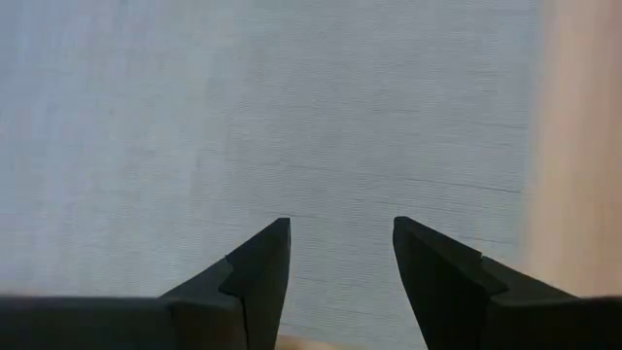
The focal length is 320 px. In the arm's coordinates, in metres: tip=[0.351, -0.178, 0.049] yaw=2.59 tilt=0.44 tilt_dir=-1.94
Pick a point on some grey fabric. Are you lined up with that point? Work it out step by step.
Grey fabric: pixel (206, 117)
Where the gripper would land: (342, 224)
Error right in the image ≈ -0.073 m
Error up in the image ≈ 0.057 m
Image right, in the arm's axes = (cos(yaw), sin(yaw)) = (cos(2.59), sin(2.59)) = (-0.852, 0.524)
Image up, in the arm's axes = (-sin(yaw), cos(yaw)) = (-0.524, -0.852)
Move = error right × image right + error up × image up = -0.073 × (-0.852, 0.524) + 0.057 × (-0.524, -0.852) = (0.032, -0.087) m
Goal = tip + move = (0.351, -0.178) + (0.032, -0.087) = (0.383, -0.265) m
Length of the move = √(0.032² + (-0.087)²) = 0.093 m
Lined up (within 0.02 m)? 0.093 ≥ 0.02, so no
